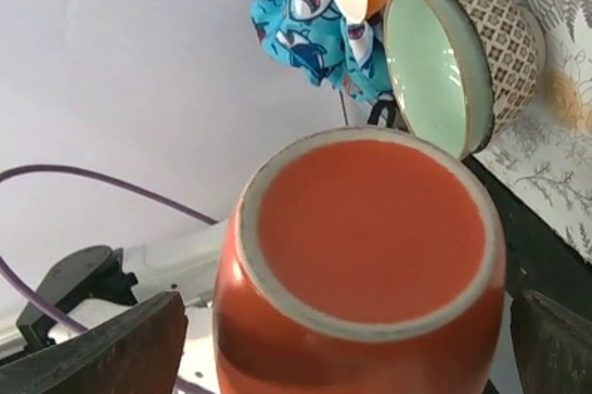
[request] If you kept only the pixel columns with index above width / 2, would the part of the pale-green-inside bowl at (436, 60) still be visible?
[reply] yes
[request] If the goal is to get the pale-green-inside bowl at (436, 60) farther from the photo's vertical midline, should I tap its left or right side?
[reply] left
